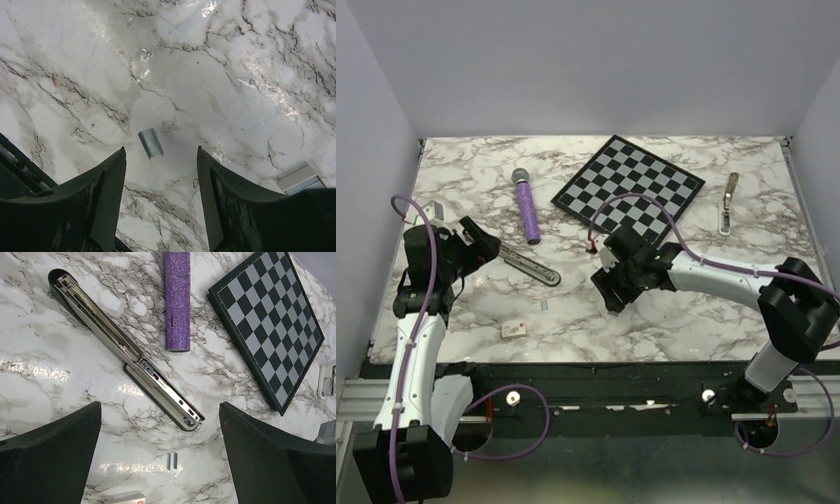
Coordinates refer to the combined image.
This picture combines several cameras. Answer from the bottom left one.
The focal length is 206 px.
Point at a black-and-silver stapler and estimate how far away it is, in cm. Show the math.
Pixel: (126, 352)
Opposite edges: (50, 272), (196, 428)
Apparent size = sqrt((196 - 50)^2 + (428 - 272)^2) = 214 px
True size: about 29.4 cm
Distance = focal length * true size / apparent size = 206 * 29.4 / 214 = 28.3 cm
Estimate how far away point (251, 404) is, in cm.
43.3
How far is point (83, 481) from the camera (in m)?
0.117
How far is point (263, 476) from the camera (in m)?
0.081
